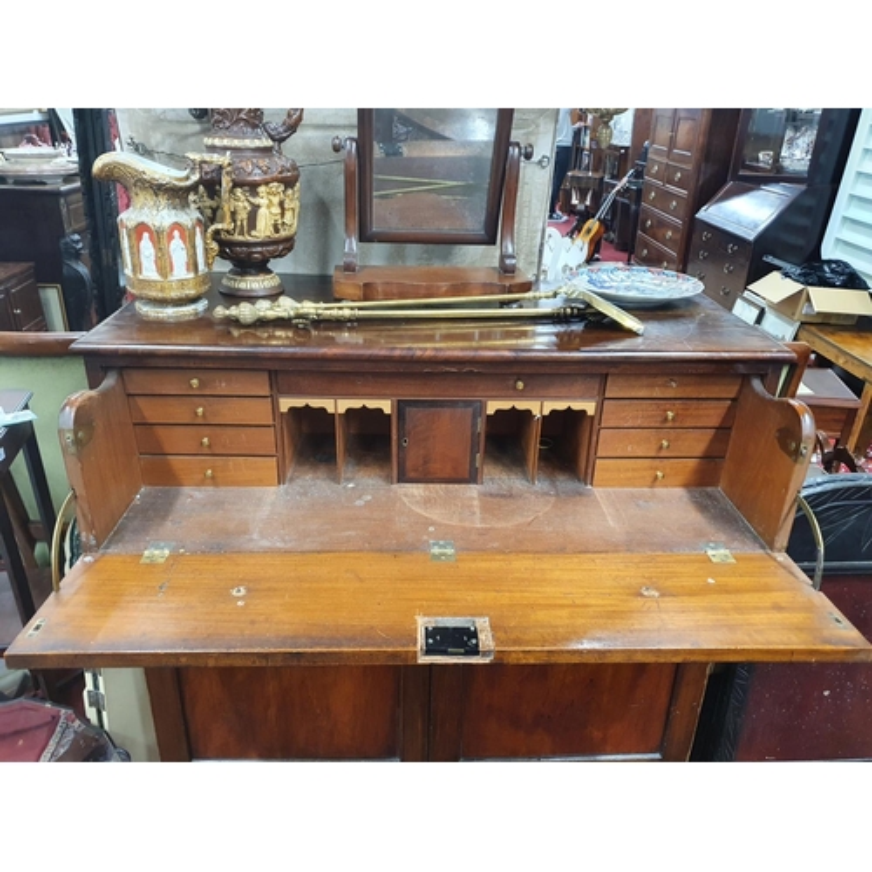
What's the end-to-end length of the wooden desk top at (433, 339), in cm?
I'd say 112.5 centimetres.
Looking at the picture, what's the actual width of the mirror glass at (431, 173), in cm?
It measures about 25.9 centimetres.
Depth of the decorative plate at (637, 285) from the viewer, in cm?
Approximately 194.8 centimetres.
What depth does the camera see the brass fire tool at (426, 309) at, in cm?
Estimated at 186.6 centimetres.
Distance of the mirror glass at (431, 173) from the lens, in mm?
Approximately 1904 millimetres.
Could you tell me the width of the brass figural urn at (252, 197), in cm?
Just about 16.4 centimetres.
